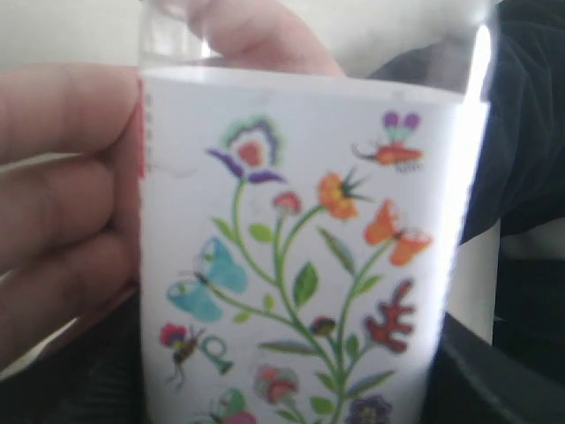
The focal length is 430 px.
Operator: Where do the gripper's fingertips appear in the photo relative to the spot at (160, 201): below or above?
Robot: Below.
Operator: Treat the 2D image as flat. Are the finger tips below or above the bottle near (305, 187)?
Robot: Below.
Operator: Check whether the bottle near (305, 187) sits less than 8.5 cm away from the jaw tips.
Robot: Yes.
